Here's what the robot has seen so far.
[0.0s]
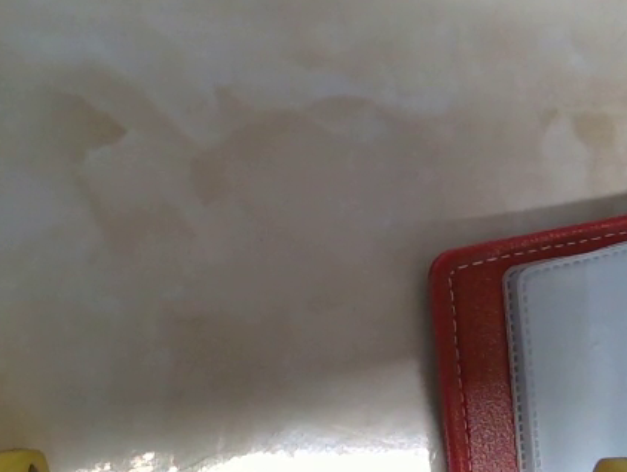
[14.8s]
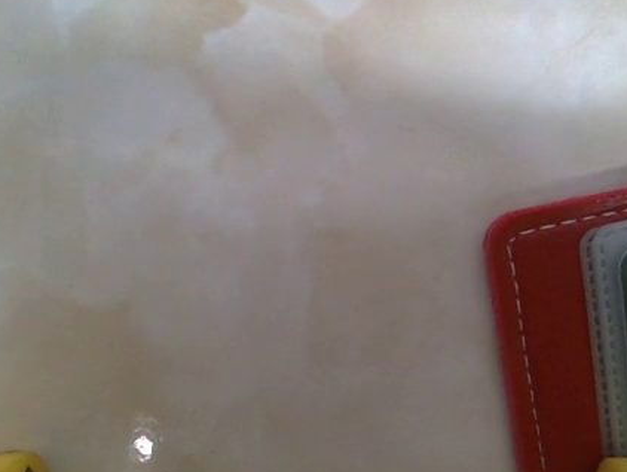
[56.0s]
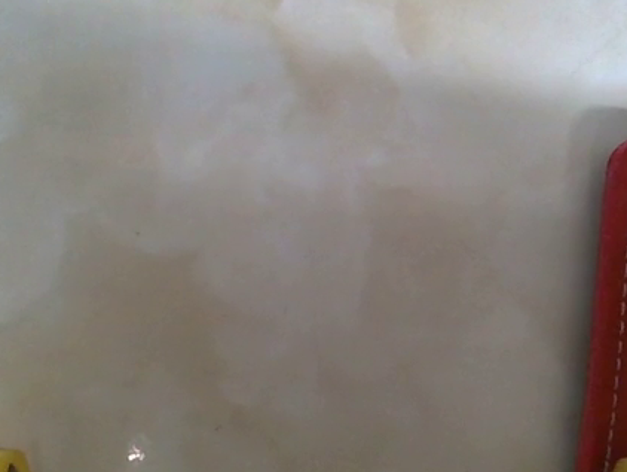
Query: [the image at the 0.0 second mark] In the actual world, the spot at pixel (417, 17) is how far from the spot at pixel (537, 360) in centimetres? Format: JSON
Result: {"value_cm": 7.0}
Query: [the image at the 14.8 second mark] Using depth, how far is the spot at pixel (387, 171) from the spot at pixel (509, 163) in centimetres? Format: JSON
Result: {"value_cm": 1.8}
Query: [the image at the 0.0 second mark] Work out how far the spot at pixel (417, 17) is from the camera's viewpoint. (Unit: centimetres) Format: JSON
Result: {"value_cm": 10.7}
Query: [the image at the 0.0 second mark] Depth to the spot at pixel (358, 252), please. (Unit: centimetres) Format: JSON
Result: {"value_cm": 10.9}
